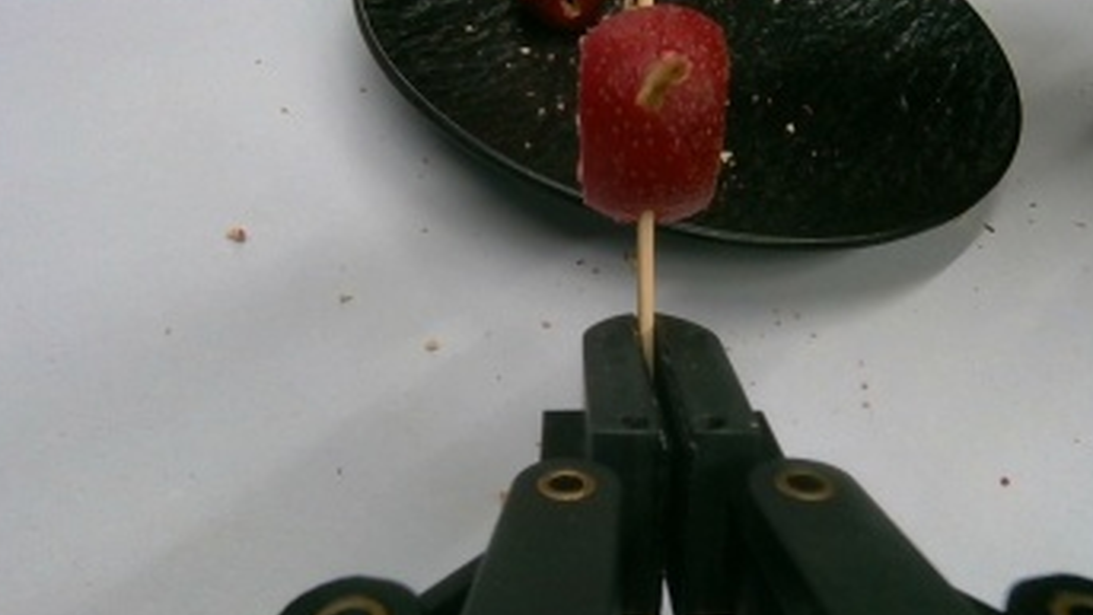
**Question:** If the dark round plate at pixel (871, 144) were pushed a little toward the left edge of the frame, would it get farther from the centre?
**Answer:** no

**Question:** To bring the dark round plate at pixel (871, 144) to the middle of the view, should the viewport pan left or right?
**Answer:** right

